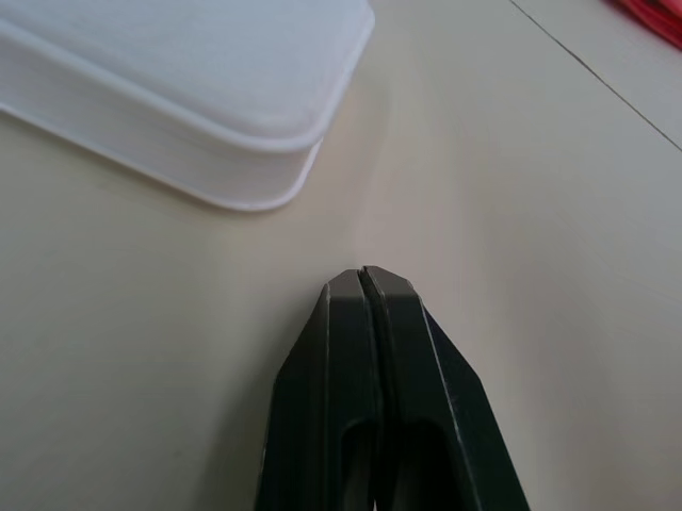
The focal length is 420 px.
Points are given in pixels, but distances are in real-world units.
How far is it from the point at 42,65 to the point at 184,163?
1.17 inches

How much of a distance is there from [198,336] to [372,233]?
0.172 ft

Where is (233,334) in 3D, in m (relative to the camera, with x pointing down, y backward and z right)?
(0.016, -0.084, -0.020)

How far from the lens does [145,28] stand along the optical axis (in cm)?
8.2

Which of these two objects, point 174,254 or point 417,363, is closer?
point 417,363

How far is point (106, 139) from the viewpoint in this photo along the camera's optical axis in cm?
8.9

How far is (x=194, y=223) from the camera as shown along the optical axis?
9.5 cm

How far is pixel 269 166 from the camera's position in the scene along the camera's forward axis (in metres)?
0.089

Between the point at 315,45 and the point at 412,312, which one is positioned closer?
the point at 412,312

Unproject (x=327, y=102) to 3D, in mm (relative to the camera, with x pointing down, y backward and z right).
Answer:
(-34, -94, -2)

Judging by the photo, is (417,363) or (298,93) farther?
(298,93)

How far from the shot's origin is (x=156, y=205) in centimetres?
9.4

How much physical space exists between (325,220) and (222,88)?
4.1 centimetres

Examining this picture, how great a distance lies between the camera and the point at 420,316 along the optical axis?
0.069m

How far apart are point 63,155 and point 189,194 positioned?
2.7 centimetres

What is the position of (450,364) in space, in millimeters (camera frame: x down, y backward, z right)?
(16, -63, 17)

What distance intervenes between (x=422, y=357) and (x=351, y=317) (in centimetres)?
1.3

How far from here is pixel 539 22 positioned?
0.859ft

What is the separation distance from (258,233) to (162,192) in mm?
24

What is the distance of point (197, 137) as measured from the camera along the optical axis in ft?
0.271

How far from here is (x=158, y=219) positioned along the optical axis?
3.63 inches
